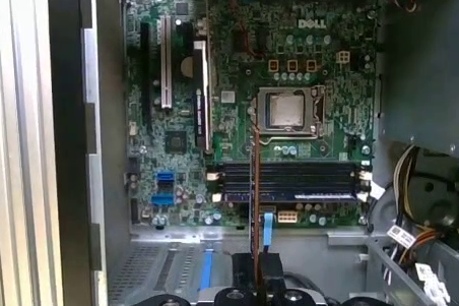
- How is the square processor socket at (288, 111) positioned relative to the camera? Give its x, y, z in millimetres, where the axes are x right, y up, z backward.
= 64, 33, -391
